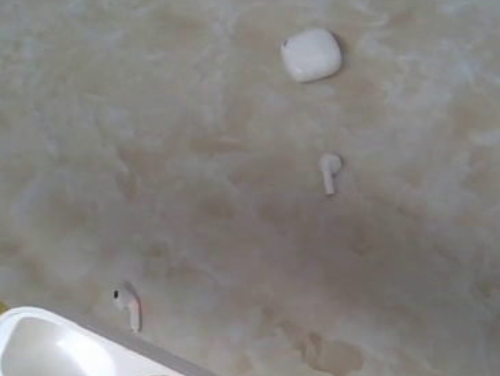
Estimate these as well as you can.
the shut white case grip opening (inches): 2
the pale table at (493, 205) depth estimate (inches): 15
